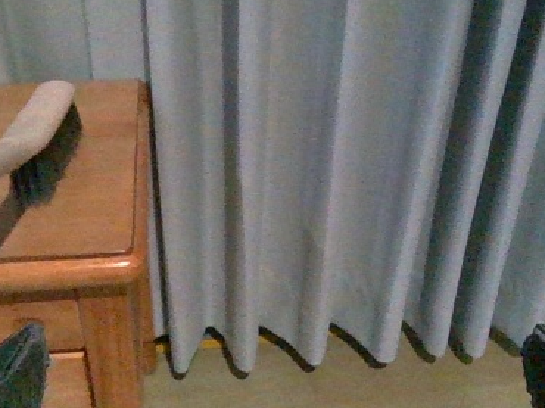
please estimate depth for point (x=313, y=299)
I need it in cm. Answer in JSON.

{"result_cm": 93.6}

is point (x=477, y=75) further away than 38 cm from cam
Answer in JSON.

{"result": true}

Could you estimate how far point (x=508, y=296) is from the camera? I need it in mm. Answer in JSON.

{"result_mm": 1062}

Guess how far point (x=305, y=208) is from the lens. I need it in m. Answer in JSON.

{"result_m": 0.898}

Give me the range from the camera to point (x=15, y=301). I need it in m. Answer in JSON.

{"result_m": 0.421}

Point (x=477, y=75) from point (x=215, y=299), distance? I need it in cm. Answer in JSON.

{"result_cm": 52.2}

